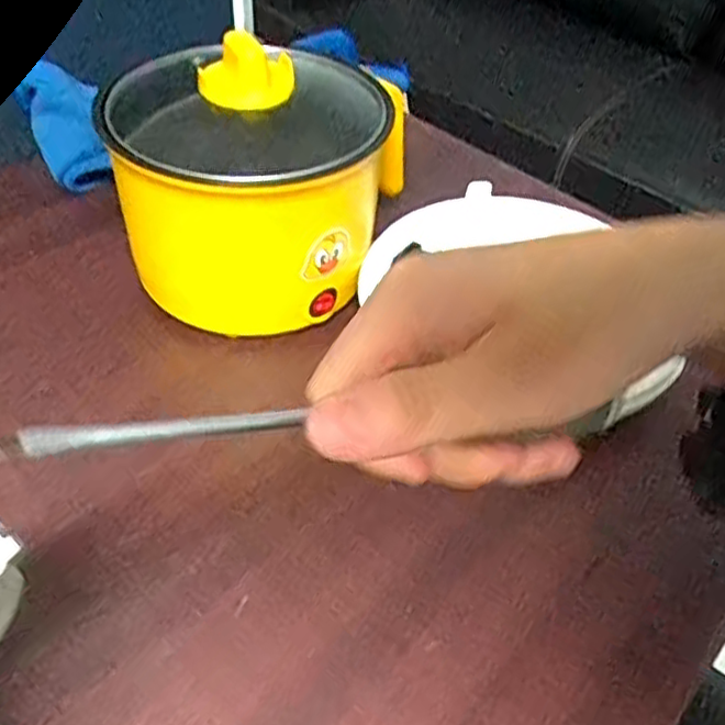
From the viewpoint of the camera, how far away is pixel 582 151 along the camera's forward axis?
63.6 cm

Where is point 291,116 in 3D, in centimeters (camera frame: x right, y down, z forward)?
(-4.8, -16.8, 53.0)

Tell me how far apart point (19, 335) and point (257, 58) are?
0.235m

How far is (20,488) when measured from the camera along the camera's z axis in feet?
1.352

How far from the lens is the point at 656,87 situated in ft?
1.592

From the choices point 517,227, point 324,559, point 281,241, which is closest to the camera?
point 324,559

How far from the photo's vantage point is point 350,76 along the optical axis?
0.518m

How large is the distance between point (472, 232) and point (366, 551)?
31.3cm

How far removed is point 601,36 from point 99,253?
371 mm

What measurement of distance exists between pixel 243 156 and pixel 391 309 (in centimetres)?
35.7

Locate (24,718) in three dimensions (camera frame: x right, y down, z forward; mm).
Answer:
(-144, 151, 330)

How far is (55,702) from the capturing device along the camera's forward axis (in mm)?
338

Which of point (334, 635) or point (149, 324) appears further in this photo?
point (149, 324)

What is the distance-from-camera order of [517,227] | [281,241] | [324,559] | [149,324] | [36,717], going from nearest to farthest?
[36,717], [324,559], [281,241], [149,324], [517,227]

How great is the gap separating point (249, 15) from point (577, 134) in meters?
0.338

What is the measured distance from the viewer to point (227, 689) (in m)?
0.350

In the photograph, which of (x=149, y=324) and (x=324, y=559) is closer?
(x=324, y=559)

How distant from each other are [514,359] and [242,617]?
235mm

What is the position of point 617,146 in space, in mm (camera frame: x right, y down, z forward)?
(198, -167, 601)

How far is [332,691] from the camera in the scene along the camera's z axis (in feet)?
1.141

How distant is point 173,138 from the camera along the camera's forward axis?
0.537 meters

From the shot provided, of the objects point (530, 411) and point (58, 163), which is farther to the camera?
point (58, 163)

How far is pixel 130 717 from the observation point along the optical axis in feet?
1.103
